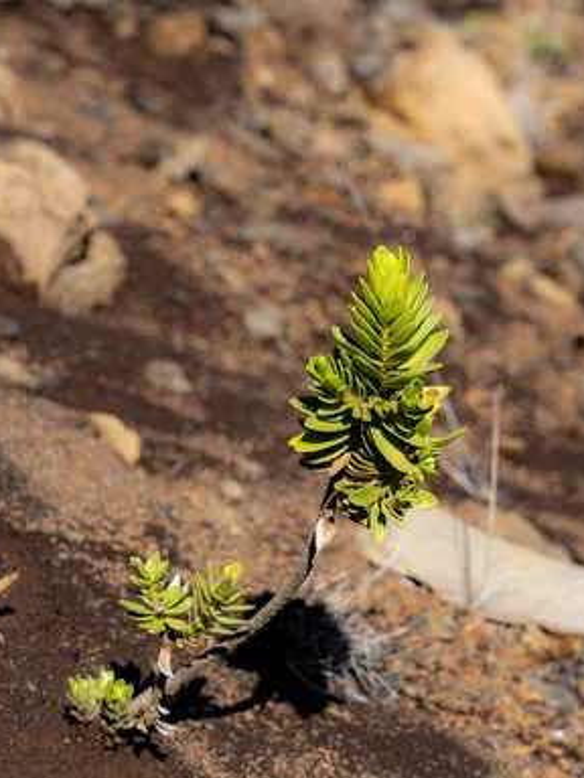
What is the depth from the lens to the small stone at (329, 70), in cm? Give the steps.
Opposite edges: (329, 50), (329, 93)
Physical size parallel to the image plane ~ 31.1 cm
Size in the image = 93 - 50 = 43 px
Focal length ~ 1300 px
Depth = focal length * physical size / size in the image = 1300 * 31.1 / 43 = 940.2 cm
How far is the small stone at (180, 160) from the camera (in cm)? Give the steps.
Opposite edges: (205, 134), (166, 179)
Physical size parallel to the image plane ~ 34.3 cm
Size in the image = sqrt((205 - 166)**2 + (179 - 134)**2) = 60 px
Depth = focal length * physical size / size in the image = 1300 * 34.3 / 60 = 743.2 cm
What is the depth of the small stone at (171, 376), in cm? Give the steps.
Opposite edges: (144, 368), (193, 387)
Physical size parallel to the image plane ~ 23.8 cm
Size in the image = sqrt((193 - 144)**2 + (387 - 368)**2) = 53 px
Depth = focal length * physical size / size in the image = 1300 * 23.8 / 53 = 583.8 cm
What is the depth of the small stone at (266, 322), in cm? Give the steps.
Opposite edges: (242, 322), (284, 322)
Physical size parallel to the image plane ~ 21.3 cm
Size in the image = 284 - 242 = 42 px
Depth = focal length * physical size / size in the image = 1300 * 21.3 / 42 = 659.3 cm
